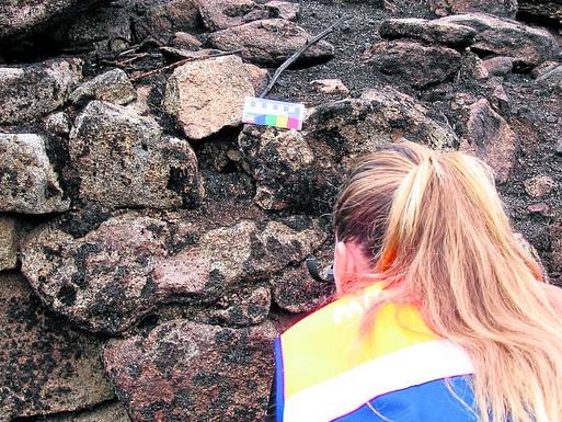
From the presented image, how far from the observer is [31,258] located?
332cm

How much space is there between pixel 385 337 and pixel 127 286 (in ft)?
6.18

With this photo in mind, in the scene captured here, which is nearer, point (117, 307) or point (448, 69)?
point (117, 307)

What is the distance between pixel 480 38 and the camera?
5.01 meters

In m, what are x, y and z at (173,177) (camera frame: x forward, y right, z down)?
(3.42, -0.48, -0.15)

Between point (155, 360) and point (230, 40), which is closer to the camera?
point (155, 360)

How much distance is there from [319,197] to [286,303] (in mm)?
512

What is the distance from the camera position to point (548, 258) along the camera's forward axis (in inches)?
142

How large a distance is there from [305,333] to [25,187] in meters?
1.92

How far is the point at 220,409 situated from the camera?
3425 mm

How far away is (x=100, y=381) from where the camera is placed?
353 centimetres

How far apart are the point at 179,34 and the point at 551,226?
2275 mm

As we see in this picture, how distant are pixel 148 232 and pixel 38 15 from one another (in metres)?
1.24

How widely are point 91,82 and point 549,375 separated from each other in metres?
2.75

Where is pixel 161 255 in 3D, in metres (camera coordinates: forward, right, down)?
(3.36, -0.52, 0.20)

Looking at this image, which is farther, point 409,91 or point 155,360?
point 409,91

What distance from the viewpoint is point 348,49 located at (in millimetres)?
4578

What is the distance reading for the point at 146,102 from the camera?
12.2 feet

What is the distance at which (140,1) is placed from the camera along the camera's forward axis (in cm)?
477

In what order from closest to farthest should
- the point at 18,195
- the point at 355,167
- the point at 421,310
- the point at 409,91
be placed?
the point at 421,310
the point at 355,167
the point at 18,195
the point at 409,91

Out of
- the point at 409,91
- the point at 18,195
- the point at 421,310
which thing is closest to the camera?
the point at 421,310

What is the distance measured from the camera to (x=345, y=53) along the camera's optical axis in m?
4.53

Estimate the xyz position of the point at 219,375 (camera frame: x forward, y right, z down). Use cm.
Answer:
(339, -27, 73)
